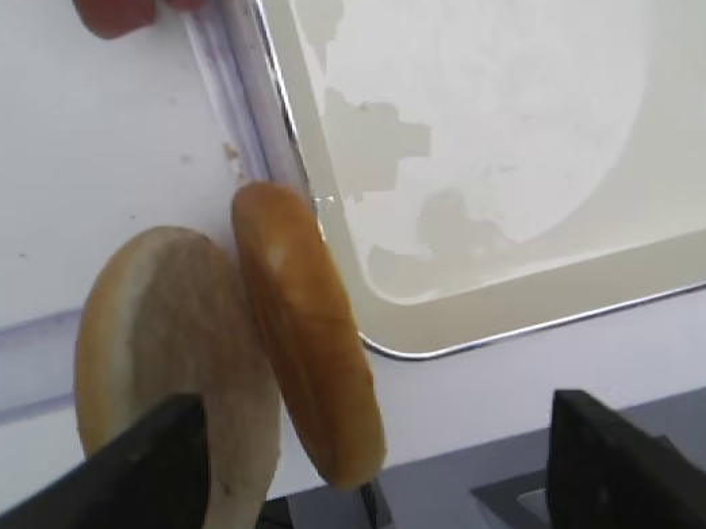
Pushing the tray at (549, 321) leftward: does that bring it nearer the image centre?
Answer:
yes
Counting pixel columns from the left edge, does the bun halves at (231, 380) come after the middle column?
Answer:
no
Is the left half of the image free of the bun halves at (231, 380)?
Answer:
no
